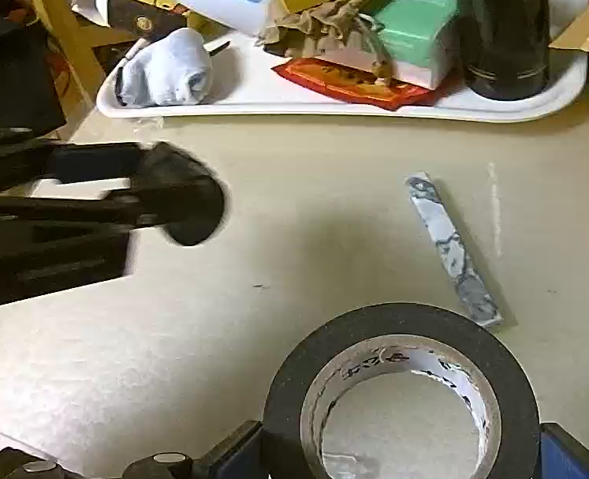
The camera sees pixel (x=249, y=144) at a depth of 44.2 centimetres.
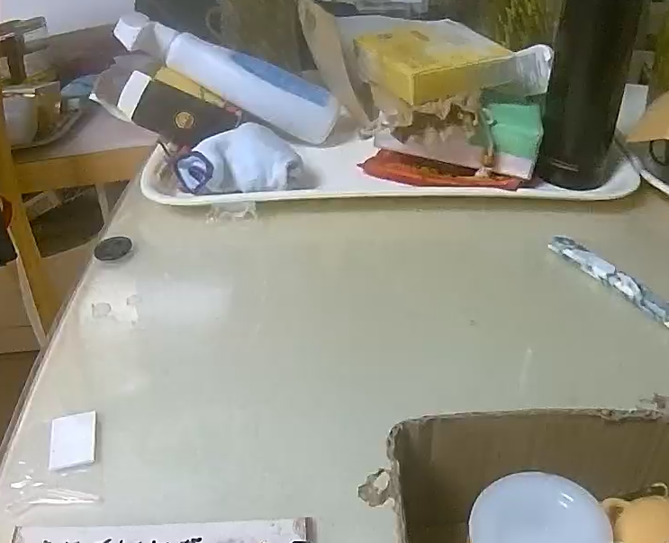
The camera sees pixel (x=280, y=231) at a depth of 50.3 centimetres.
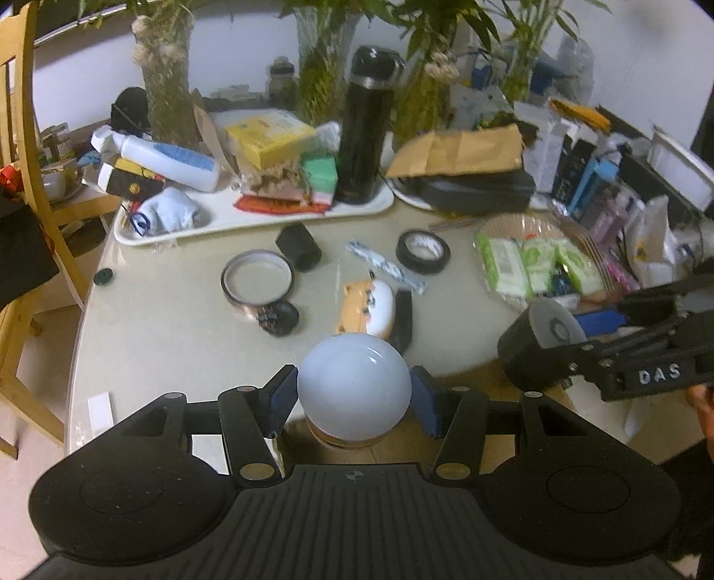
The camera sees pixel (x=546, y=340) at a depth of 17.7 centimetres.
